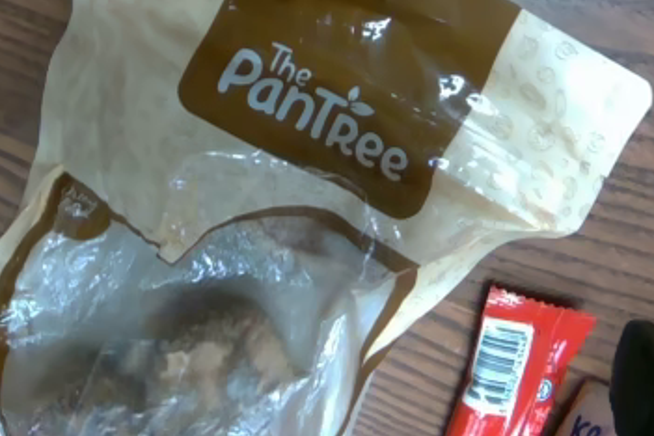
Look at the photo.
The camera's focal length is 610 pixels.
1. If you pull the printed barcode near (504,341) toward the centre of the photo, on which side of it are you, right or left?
left
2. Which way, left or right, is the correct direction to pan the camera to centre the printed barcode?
right
